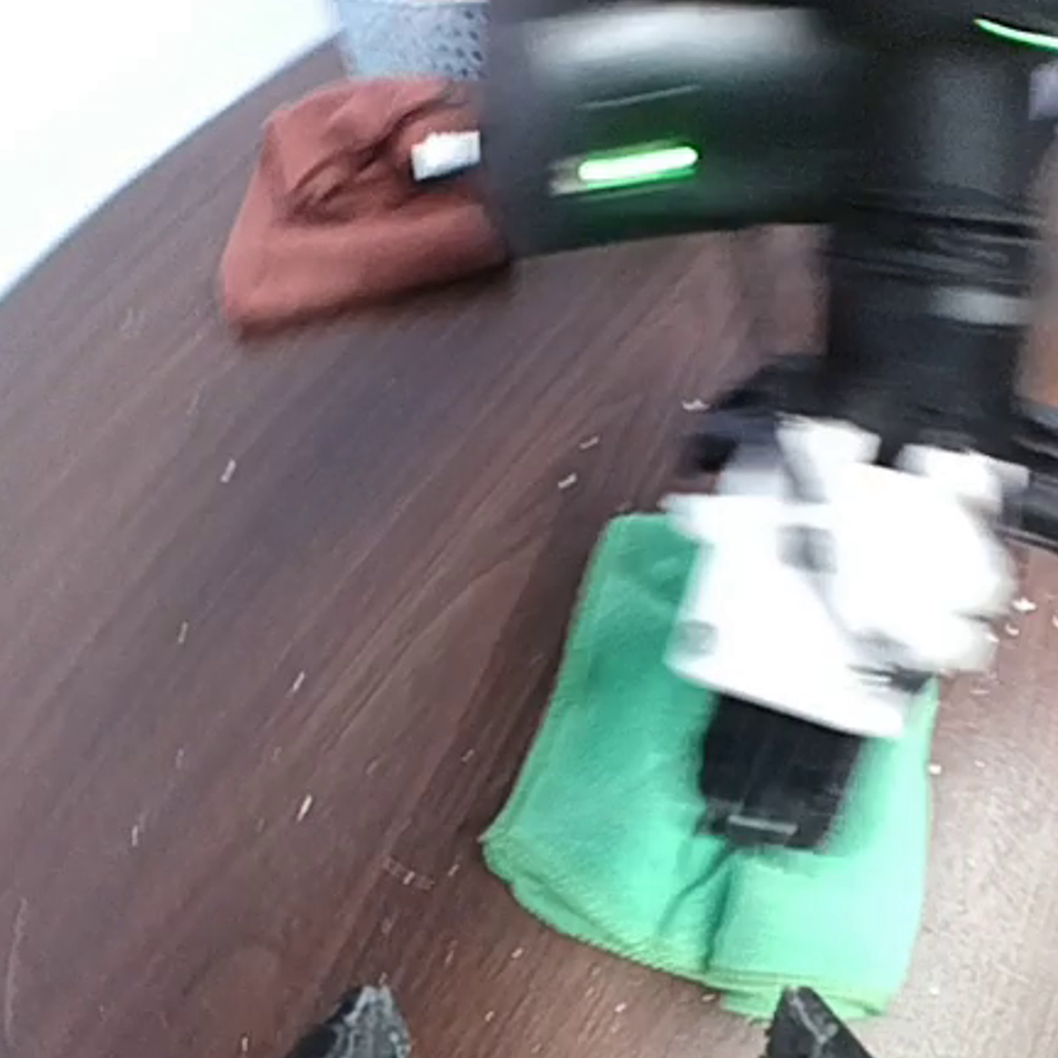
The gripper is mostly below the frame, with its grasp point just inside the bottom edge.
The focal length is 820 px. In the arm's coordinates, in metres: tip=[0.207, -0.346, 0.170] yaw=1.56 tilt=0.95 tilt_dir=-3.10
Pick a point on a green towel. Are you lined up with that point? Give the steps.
Green towel: pixel (593, 843)
Where the gripper would land if it went straight down: (614, 1035)
Offset right in the picture ≈ -0.005 m
Offset up in the picture ≈ 0.057 m
Picture right, in the arm's axes = (cos(yaw), sin(yaw)) = (cos(1.56), sin(1.56)) = (0.011, 1.000)
Picture up, in the arm's axes = (-sin(yaw), cos(yaw)) = (-1.000, 0.011)
Move = offset right × picture right + offset up × picture up = -0.005 × (0.011, 1.000) + 0.057 × (-1.000, 0.011) = (-0.057, -0.004) m
New position = tip + move = (0.207, -0.346) + (-0.057, -0.004) = (0.150, -0.350) m
Distance to move = √((-0.057)² + (-0.004)²) = 0.057 m
Lined up (within 0.02 m)? 0.057 ≥ 0.02, so no
